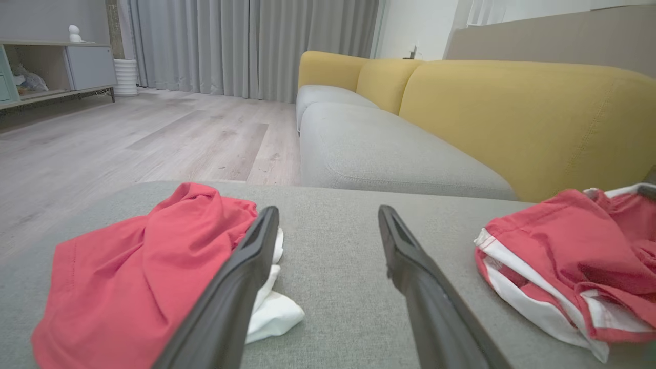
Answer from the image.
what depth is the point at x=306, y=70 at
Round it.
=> Roughly 261 cm
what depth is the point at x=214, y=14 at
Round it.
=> Roughly 291 cm
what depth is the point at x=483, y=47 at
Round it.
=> Roughly 134 cm
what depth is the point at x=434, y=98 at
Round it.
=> Roughly 121 cm
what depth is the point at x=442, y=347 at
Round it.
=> Roughly 6 cm
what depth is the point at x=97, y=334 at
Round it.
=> Roughly 14 cm
